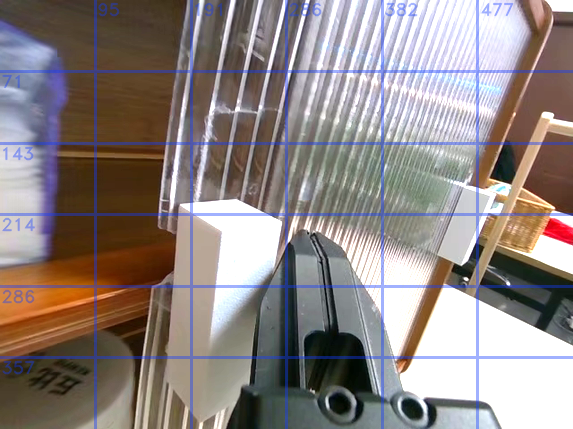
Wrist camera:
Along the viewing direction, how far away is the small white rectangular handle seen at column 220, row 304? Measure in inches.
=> approximately 3.2in
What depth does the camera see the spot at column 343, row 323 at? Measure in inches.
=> approximately 2.7in
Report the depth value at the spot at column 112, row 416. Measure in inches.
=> approximately 4.7in
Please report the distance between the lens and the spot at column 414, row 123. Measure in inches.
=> approximately 6.3in
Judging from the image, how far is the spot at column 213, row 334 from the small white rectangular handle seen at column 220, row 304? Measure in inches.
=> approximately 0.3in
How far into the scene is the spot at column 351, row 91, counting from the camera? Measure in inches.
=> approximately 4.6in
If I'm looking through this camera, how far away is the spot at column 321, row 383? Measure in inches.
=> approximately 2.8in
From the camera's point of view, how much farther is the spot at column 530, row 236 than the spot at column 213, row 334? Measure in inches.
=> approximately 36.1in
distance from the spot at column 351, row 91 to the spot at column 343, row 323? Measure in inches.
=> approximately 3.1in
